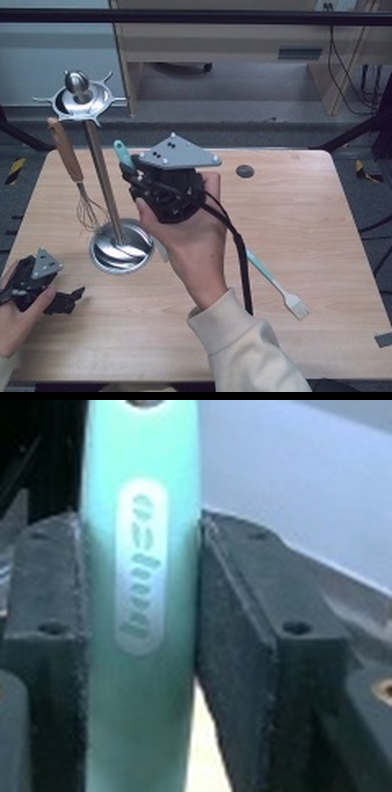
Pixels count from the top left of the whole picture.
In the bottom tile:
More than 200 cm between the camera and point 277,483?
No.
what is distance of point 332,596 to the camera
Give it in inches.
67.3 in.
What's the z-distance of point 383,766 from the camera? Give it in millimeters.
64 mm.
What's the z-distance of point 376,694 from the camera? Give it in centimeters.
7.2 cm.
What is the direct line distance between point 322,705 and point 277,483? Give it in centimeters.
163.0 cm.
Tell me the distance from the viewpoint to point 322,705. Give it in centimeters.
7.8 cm.
